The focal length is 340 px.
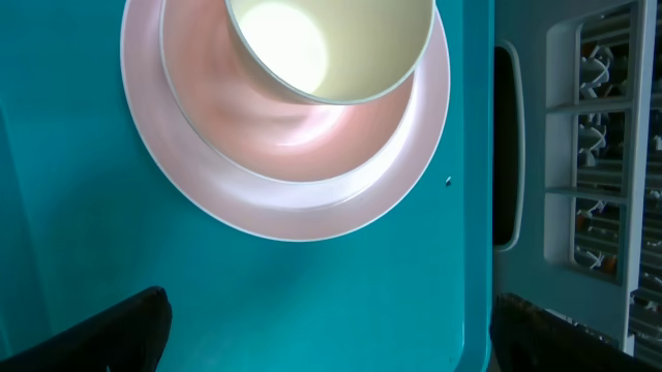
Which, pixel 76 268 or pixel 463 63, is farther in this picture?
pixel 463 63

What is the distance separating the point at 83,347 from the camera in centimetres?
6.3

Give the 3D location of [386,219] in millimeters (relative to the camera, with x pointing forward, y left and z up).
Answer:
(241, -39, -23)

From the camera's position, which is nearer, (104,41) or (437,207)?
(104,41)

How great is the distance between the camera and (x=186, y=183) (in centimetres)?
17.2

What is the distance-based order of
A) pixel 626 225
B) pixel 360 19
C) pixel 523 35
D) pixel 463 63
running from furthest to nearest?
pixel 463 63
pixel 523 35
pixel 626 225
pixel 360 19

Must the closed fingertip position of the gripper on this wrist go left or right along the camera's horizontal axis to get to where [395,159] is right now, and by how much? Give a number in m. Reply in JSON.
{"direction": "right", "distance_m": 0.043}

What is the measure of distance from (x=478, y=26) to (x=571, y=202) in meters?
0.137

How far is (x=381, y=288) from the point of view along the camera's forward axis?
247mm

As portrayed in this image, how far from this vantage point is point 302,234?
19.9 cm

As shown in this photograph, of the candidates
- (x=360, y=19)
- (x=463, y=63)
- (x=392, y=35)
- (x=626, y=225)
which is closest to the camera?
(x=392, y=35)

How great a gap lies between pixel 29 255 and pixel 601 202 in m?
0.315

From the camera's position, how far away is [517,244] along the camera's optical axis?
0.822ft

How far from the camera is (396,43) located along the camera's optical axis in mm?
139

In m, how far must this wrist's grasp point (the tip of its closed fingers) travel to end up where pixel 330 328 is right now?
0.154

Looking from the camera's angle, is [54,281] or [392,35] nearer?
[392,35]

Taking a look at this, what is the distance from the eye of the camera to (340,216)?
21.2 centimetres

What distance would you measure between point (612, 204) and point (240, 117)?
220 mm

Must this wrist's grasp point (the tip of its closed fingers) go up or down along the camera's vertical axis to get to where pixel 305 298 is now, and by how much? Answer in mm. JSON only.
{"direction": "down", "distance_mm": 41}

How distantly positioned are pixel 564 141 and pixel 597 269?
83 mm

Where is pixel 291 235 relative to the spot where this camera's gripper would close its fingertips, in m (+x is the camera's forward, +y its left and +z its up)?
(0.101, 0.023, 0.006)

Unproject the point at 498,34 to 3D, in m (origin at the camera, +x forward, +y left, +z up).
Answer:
(0.236, -0.117, 0.108)

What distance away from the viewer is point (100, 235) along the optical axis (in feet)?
0.581

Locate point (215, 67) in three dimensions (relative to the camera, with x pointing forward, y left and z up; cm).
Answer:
(18.0, 6.3, 6.4)

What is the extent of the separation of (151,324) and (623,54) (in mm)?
249

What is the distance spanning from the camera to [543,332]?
0.073 meters

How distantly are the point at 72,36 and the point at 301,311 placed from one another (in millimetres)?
200
